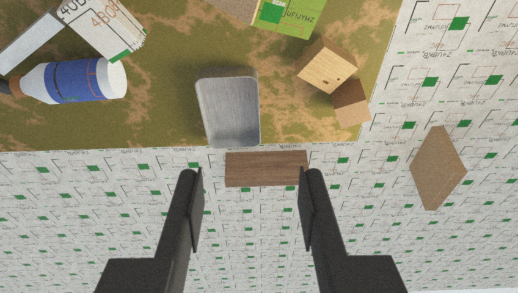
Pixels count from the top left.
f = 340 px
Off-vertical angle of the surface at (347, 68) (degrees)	90 deg
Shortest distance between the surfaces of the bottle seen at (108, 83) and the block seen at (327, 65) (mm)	241 mm
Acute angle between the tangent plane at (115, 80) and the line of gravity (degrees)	0 deg
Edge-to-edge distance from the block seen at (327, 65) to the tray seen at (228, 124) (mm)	54 mm
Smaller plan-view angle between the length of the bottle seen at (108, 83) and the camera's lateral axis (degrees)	5 deg
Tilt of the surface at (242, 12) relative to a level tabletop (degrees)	27 deg
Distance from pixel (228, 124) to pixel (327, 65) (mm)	201 mm
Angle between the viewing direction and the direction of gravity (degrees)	51 deg
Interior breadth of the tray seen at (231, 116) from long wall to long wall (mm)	86 mm
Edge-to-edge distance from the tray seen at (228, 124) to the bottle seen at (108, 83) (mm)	98 mm
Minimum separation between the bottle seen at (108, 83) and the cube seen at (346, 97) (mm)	298 mm
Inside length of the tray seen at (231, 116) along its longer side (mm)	153 mm
